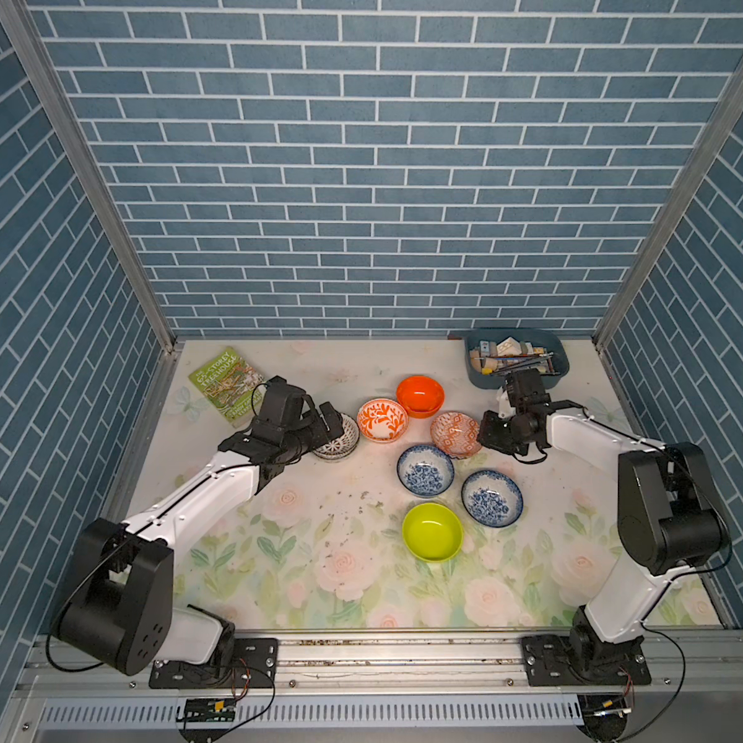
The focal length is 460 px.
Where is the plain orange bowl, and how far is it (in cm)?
(419, 396), 108.0 cm
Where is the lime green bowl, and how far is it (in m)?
(434, 532), 0.893 m
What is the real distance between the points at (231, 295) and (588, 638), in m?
1.02
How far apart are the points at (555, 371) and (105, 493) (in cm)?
108.5
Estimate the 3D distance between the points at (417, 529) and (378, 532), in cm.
7.7
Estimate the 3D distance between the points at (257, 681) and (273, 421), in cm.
42.8
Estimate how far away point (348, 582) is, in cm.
83.9
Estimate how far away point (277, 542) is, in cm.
88.3
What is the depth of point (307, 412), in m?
0.79
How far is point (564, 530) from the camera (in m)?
0.90
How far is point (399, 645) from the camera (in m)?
0.79
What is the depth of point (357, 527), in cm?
90.5
